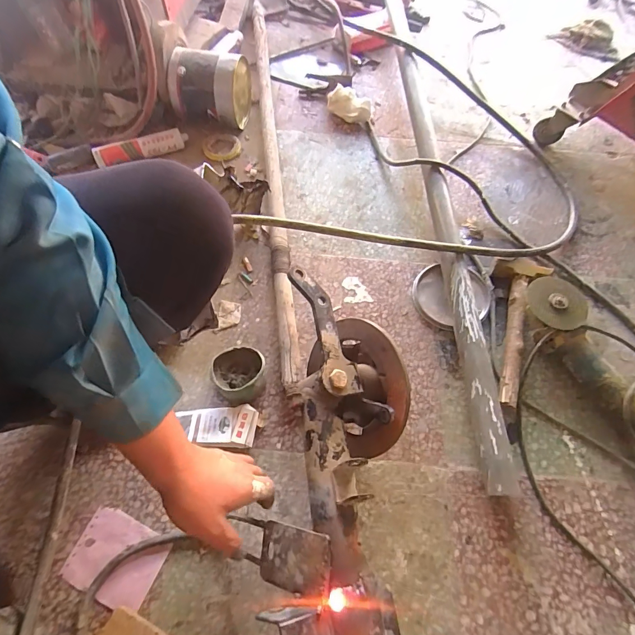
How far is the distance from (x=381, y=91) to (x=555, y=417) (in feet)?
3.194

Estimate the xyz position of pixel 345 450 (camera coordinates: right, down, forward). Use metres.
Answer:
(0.035, 0.169, 0.472)

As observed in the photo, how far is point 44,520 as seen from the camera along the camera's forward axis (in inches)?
21.47

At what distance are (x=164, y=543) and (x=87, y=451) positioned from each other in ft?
0.619

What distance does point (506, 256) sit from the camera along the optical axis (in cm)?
75.2

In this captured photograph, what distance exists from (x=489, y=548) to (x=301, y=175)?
829mm

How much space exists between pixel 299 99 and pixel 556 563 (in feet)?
3.930

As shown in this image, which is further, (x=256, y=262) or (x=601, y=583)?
(x=256, y=262)

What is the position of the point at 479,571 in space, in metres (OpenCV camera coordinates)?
(0.232, 0.364, 0.532)

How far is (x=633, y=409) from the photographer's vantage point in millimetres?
598

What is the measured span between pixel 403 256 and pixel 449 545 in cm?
53.3

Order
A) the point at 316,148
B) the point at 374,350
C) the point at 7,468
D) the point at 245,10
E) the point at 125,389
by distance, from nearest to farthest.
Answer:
the point at 125,389 < the point at 374,350 < the point at 7,468 < the point at 316,148 < the point at 245,10

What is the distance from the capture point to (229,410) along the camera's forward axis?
0.612 metres

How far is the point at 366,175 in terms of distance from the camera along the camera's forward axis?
3.012ft

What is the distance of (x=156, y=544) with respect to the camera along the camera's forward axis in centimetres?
52.8

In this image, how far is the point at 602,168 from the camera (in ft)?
3.137

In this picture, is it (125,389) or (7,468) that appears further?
(7,468)

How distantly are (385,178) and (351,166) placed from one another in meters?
0.089

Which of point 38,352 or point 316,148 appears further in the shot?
point 316,148

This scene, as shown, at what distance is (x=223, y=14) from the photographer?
4.150 ft

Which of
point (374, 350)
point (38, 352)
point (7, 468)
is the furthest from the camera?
point (7, 468)

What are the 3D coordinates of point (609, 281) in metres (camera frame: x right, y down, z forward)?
(0.615, -0.075, 0.782)

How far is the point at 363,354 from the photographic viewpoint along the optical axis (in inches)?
23.11
